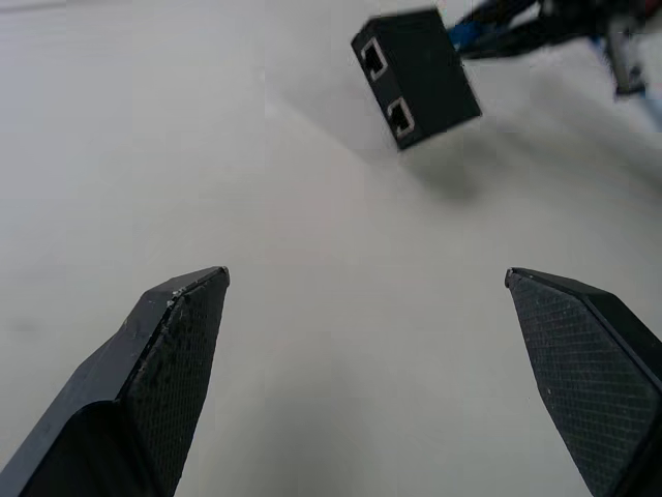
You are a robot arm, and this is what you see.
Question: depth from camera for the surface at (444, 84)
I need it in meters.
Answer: about 0.207 meters

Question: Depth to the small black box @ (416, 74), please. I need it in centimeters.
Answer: about 20.3 centimeters

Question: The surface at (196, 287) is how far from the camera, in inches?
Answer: about 3.2 inches

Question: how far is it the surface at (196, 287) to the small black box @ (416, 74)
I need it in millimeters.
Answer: about 170 millimeters

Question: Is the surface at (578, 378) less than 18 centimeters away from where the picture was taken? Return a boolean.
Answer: true

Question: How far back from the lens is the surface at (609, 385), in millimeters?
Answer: about 64 millimeters

